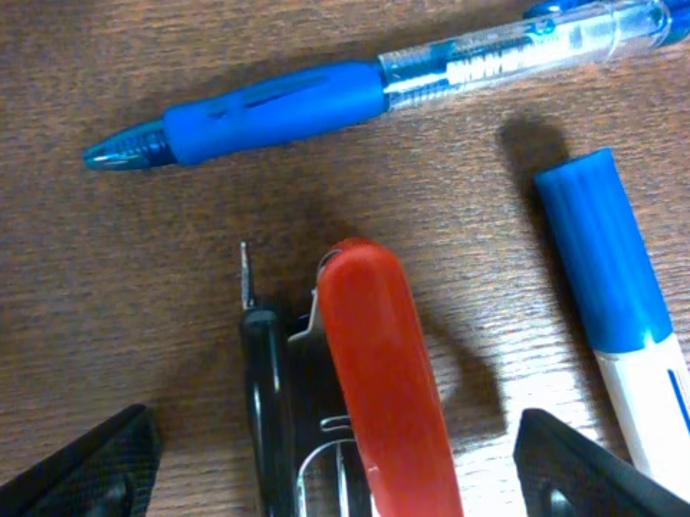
> Which way should the gripper move sideways to back away from the blue pen at (571, 33), left or right, from the camera's view?
Left
> To bring the blue cap at (584, 198) to the middle of the view, should the image content be dragged right or left?
Left
